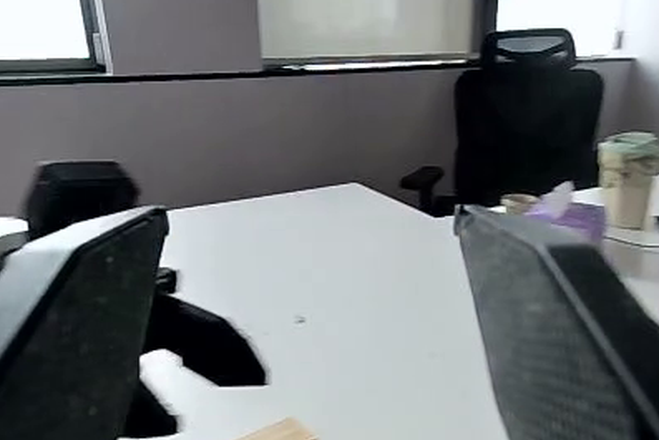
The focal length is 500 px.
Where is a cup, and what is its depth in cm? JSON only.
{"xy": [631, 155], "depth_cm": 76.9}
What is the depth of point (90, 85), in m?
1.28
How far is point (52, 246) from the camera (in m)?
0.07
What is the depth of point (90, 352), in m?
0.07
